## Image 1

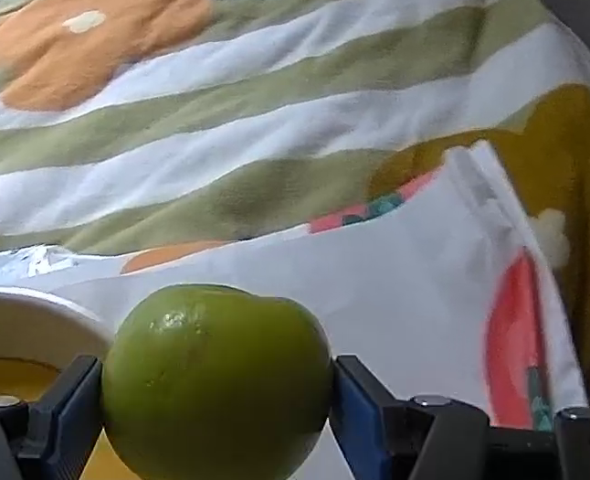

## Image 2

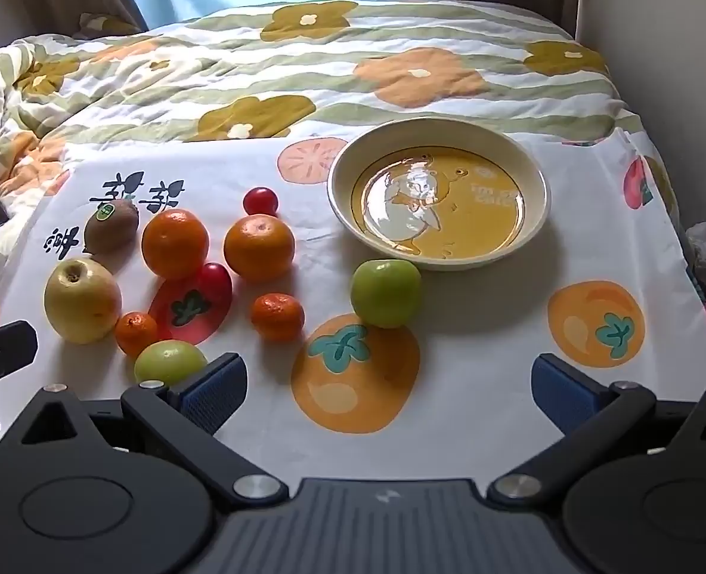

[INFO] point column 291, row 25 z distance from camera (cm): 113
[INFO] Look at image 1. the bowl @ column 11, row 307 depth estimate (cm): 25
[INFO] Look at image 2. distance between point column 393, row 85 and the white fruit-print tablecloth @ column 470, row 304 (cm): 70
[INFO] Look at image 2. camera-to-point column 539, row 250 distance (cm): 37
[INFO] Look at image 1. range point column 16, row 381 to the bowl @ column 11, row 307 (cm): 3
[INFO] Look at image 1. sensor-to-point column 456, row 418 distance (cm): 10
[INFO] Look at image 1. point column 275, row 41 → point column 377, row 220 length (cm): 42
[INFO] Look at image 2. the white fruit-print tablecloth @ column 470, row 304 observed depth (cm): 34
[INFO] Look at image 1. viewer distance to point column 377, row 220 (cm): 30
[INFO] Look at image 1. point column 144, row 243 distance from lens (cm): 53
